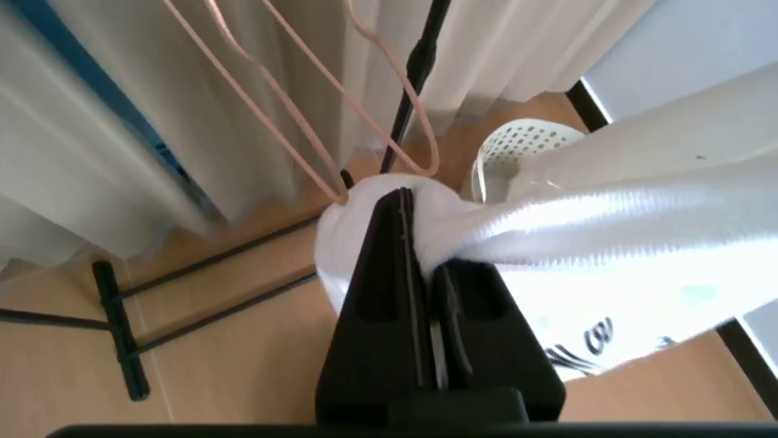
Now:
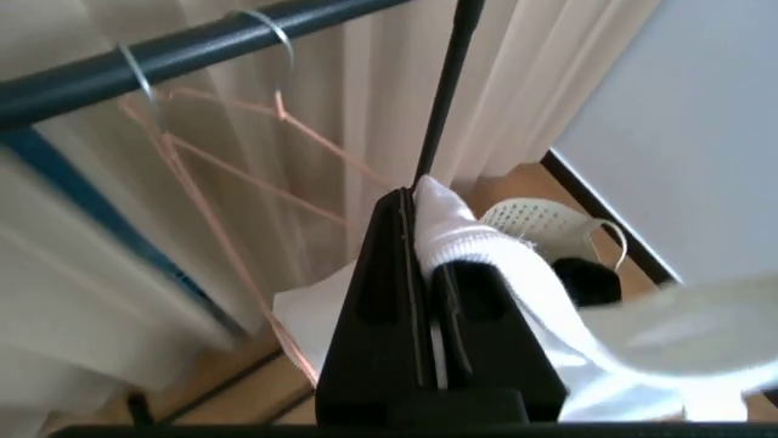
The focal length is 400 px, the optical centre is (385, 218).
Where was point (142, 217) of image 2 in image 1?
[83, 18]
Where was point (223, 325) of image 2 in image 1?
[198, 206]
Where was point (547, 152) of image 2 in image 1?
[577, 82]
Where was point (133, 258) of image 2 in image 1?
[79, 82]
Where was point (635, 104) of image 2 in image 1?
[692, 31]
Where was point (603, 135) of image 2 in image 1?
[644, 67]
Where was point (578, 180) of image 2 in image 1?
[602, 118]
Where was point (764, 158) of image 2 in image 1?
out of view
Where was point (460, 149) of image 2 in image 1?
[483, 45]
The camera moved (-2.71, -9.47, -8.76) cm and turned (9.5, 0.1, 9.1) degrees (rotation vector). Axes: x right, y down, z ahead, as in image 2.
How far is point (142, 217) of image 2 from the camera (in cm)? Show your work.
Match in image 1: (83, 18)
Lens distortion: small
Without the rotation = (83, 18) rotated by (-9.5, -0.1, -9.1) degrees = (77, 141)
Shift in y = 141 − 217 = -76 px
Pixels from centre = 141 − 218 = -77 px
Depth = (focal length × move down − pixels from centre × move ahead) ÷ shift = (400 × (-9.47) − (-77) × (-8.76)) ÷ (-76) = (-3788 − 674.52) ÷ (-76) = -4462.52 ÷ (-76) = 58.7 cm
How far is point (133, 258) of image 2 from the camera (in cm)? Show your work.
Match in image 1: (79, 82)
Lens distortion: small
Without the rotation = (79, 82) rotated by (-9.5, -0.1, -9.1) degrees = (75, 200)
Shift in x = 75 − 133 = -58 px
Pixels from centre = 75 − 385 = -310 px
Depth = (focal length × move right − pixels from centre × move ahead) ÷ shift = (400 × (-2.71) − (-310) × (-8.76)) ÷ (-58) = (-1084 − 2715.6) ÷ (-58) = -3799.6 ÷ (-58) = 65.5 cm
